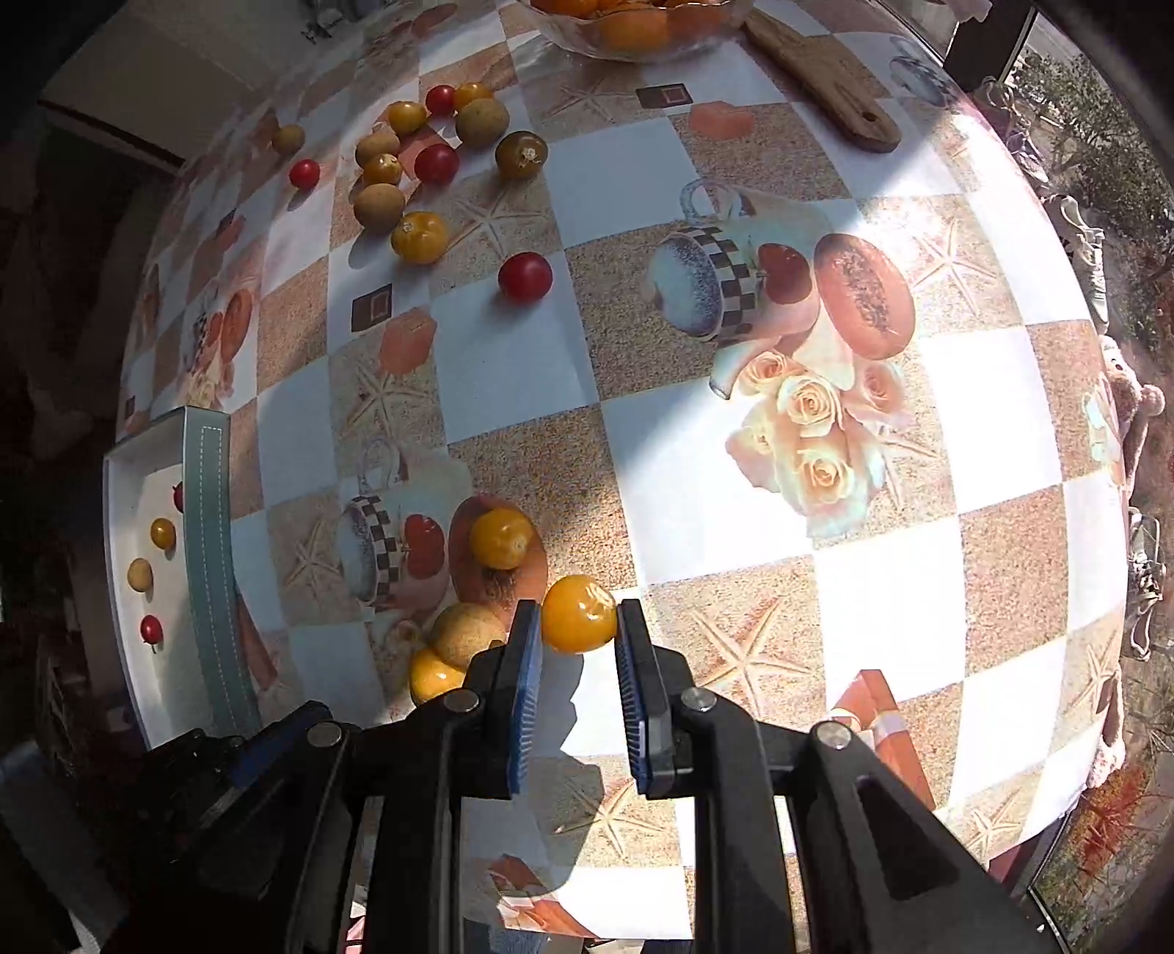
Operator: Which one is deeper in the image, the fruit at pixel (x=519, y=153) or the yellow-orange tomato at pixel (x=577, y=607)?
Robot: the fruit
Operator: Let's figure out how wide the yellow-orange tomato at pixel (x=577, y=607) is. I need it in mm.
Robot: 20 mm
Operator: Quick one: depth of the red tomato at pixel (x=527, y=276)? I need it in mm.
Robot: 149 mm
